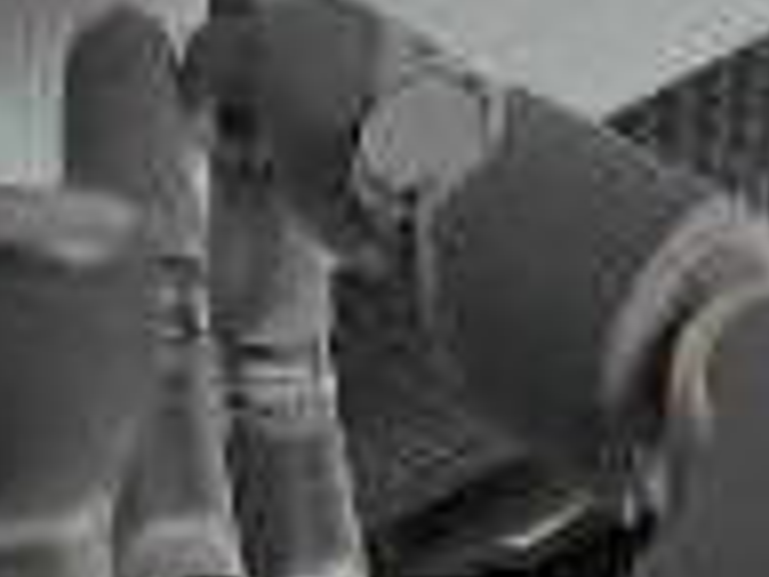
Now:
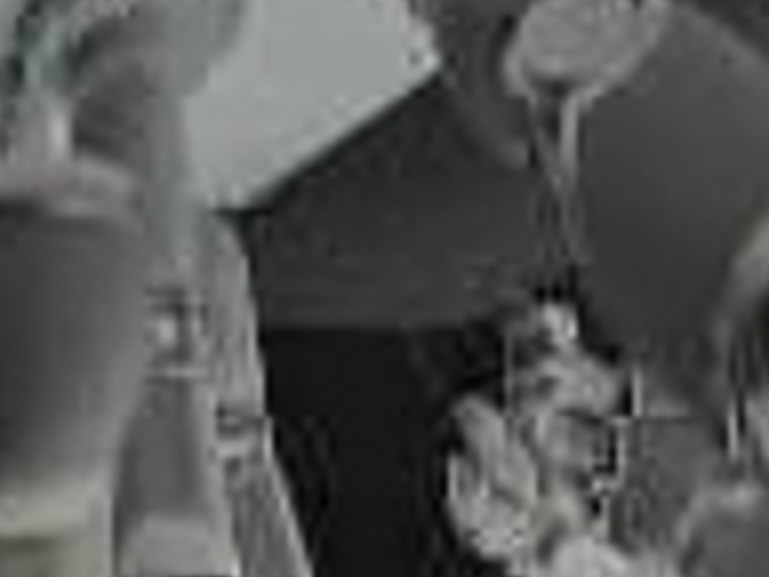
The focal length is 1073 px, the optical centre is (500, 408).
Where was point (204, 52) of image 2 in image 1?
out of view
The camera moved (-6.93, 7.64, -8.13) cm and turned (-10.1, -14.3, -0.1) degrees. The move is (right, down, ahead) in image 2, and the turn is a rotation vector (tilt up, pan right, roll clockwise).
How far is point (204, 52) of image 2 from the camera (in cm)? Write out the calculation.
Same point in image 1: out of view, so can't triangulate
Estimated depth ≈ 27.7 cm
